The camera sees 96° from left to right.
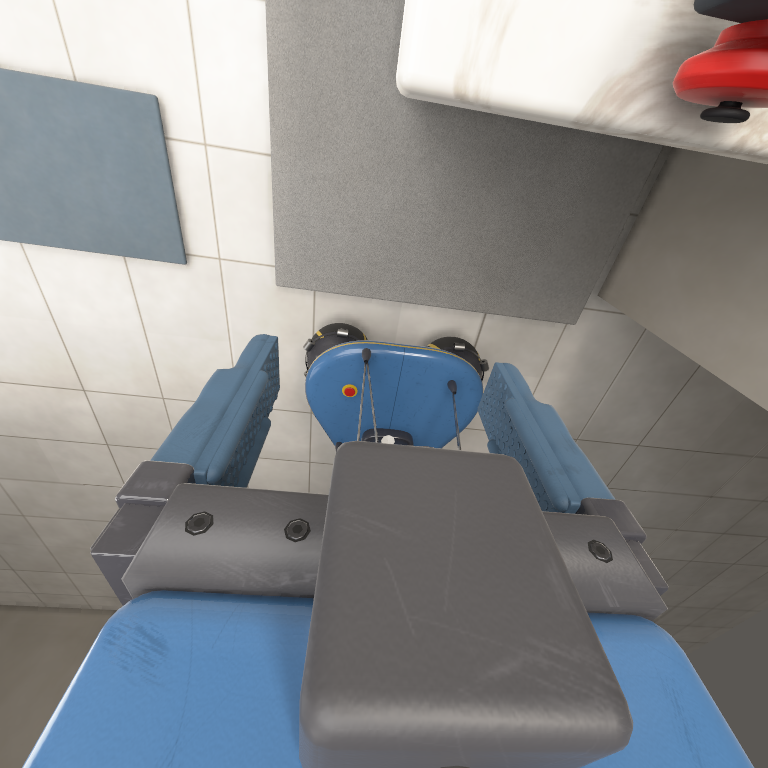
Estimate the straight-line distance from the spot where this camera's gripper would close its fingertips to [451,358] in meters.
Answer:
0.888

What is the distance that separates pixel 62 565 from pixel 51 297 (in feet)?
6.232

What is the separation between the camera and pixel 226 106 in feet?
2.905

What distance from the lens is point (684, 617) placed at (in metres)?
2.651

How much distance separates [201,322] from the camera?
4.008 feet

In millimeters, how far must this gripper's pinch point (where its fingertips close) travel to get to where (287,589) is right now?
110

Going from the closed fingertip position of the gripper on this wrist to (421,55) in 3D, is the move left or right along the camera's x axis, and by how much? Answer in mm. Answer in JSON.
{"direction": "right", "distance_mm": 27}

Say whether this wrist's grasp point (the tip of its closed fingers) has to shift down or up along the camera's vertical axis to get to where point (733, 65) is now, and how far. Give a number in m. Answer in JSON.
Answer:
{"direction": "up", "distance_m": 0.189}

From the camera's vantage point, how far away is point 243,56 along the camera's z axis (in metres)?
0.833

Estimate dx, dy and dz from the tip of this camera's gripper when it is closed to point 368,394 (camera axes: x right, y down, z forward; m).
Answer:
(-0.049, 0.037, 0.917)

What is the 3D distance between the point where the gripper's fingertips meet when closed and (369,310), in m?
1.077

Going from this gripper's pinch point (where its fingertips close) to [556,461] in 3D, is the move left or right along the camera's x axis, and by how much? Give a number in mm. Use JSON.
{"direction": "right", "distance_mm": 52}

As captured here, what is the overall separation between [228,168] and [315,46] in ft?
1.202

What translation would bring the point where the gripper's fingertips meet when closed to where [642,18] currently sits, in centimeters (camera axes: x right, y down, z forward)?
(18.4, -25.7, 8.8)

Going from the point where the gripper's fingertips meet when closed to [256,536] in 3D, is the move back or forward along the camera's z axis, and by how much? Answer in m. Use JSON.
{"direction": "back", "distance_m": 0.095}

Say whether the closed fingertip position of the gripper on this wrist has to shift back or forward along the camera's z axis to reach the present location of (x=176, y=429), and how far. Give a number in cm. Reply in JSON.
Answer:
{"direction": "back", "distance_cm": 6.4}

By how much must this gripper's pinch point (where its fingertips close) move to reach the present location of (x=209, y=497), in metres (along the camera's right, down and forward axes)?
(-0.035, 0.026, -0.090)

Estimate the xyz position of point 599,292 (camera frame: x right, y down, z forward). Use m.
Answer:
(0.734, -0.312, 1.174)

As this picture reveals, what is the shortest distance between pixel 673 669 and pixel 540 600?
1.47 inches

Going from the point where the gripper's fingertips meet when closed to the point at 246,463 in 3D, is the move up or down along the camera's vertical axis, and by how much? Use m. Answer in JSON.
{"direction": "down", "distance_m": 0.031}
